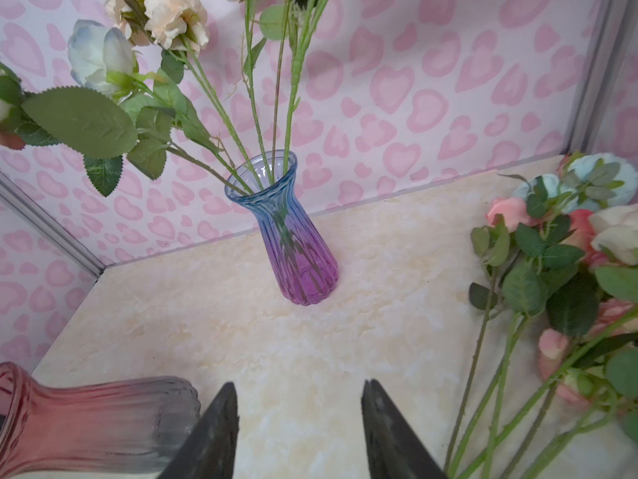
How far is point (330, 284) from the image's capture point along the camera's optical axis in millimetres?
447

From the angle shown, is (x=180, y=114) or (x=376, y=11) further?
(x=376, y=11)

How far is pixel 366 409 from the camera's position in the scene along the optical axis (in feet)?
0.29

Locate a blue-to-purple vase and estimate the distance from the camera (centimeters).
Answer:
(297,248), 39.2 centimeters

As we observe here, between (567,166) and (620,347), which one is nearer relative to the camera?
(620,347)

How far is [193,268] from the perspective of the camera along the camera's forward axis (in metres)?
0.62

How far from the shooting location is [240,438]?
34.8 cm

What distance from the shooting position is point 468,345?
351mm

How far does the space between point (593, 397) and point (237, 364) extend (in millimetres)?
412

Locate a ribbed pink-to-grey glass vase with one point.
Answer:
[78, 423]

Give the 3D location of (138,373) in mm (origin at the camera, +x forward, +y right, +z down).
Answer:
(463, -322, 224)

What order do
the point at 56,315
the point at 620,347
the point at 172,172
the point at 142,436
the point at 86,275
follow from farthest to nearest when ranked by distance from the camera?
the point at 86,275, the point at 56,315, the point at 172,172, the point at 142,436, the point at 620,347

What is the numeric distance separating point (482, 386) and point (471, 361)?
0.03m

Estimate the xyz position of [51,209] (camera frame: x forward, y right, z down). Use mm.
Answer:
(665, -703, -74)

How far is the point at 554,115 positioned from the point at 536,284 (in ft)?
1.19

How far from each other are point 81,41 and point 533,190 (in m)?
0.56

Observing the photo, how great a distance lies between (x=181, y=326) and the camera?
0.51 metres

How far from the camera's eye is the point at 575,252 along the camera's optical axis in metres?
0.33

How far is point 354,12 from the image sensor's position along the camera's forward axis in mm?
423
